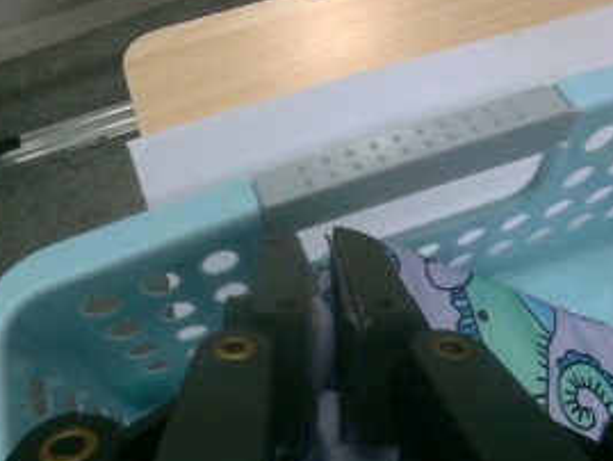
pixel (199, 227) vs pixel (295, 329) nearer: Pixel (295, 329).
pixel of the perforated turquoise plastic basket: (126, 275)
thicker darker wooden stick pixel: Not in this picture.
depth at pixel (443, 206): 0.201 m.
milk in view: False.
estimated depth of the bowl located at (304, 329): No bowl in view.
